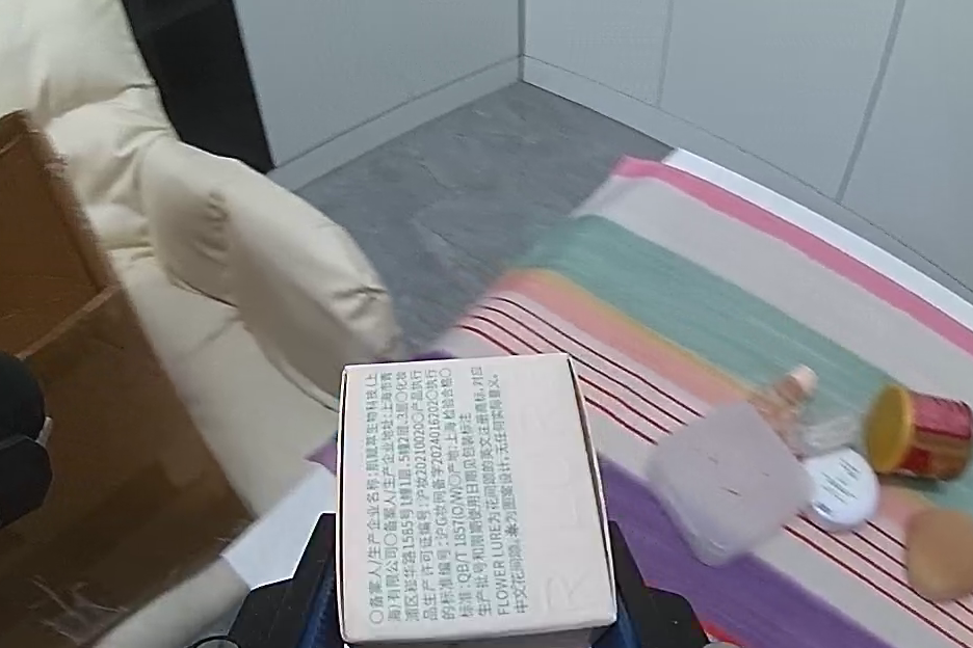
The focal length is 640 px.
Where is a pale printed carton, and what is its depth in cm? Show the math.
Pixel: (470, 506)
Opposite edges: (337, 529), (604, 507)
Size in pixels = sqrt((604 - 337)^2 + (529 - 507)^2) = 268 px
True size: about 4.2 cm
Depth = focal length * true size / size in pixels = 640 * 4.2 / 268 = 10.0 cm
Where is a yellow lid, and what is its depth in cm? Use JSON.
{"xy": [890, 427], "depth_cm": 33.3}
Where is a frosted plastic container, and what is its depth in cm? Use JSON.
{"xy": [730, 490], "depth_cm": 33.0}
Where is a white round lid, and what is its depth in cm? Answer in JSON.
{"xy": [844, 490], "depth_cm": 33.1}
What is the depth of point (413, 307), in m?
1.101
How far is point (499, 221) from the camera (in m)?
1.234
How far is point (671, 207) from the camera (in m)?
0.524
